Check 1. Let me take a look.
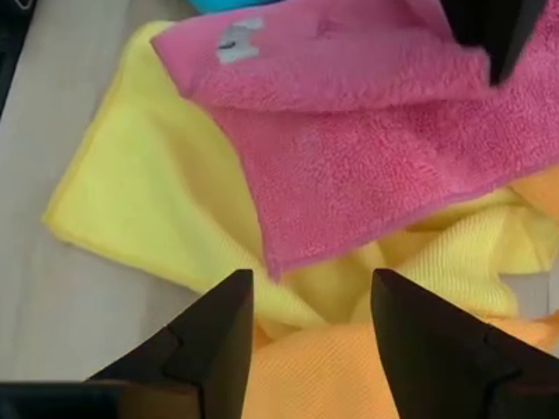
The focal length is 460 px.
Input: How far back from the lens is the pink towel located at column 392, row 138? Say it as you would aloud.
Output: Twenty centimetres.
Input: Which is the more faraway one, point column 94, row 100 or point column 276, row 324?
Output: Point column 94, row 100.
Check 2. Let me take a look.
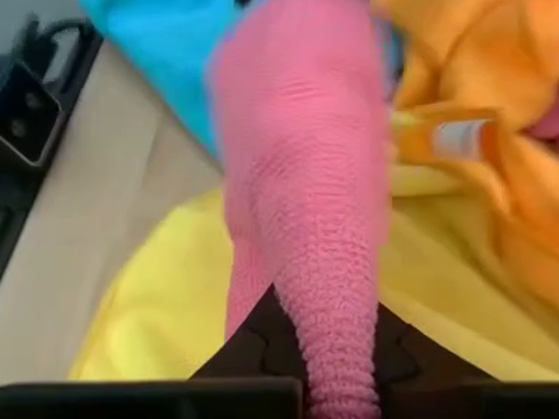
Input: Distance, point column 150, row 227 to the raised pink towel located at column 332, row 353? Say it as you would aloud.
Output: Eighteen centimetres.
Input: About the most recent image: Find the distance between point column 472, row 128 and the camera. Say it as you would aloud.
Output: Nineteen centimetres.
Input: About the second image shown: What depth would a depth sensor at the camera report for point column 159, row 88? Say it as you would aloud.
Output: Twenty-five centimetres.
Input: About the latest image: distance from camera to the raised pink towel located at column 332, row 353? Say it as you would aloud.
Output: Seven centimetres.
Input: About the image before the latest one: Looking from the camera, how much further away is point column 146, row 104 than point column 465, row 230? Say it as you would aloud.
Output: Four centimetres.
